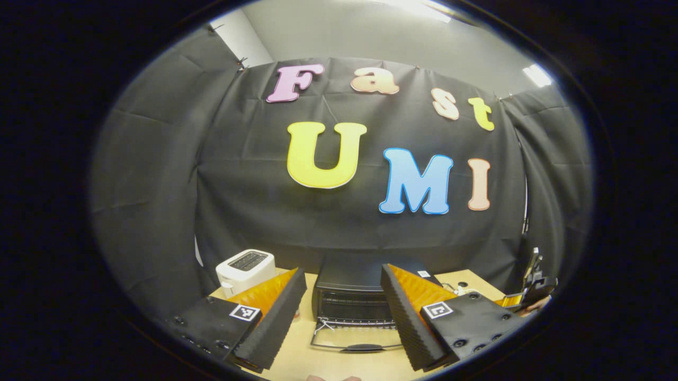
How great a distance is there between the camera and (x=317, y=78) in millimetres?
713

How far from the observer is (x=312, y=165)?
0.703 m

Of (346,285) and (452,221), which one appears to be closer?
(346,285)

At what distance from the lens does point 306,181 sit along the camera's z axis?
0.701m

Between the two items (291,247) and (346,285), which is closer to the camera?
(346,285)

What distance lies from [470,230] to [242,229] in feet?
3.867

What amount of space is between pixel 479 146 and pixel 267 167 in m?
1.127

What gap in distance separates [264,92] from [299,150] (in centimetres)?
49.6

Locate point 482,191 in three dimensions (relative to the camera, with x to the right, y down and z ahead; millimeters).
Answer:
(772, -21, 684)

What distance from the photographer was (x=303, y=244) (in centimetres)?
71.7

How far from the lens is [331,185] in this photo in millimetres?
699

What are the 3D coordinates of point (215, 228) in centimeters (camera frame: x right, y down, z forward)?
(-67.0, 20.9, 71.5)

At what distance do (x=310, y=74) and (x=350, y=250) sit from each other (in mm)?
1073

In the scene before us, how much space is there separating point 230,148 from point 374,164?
72.1 cm

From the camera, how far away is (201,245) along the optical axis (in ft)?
2.344

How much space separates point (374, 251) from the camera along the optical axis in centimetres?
71.4

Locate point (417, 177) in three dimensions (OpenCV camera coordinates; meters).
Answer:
(0.345, -0.090, 0.700)

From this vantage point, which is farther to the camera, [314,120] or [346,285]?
[314,120]

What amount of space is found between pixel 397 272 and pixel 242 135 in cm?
90.7

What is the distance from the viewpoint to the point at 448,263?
707mm

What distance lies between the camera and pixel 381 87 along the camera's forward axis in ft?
2.314
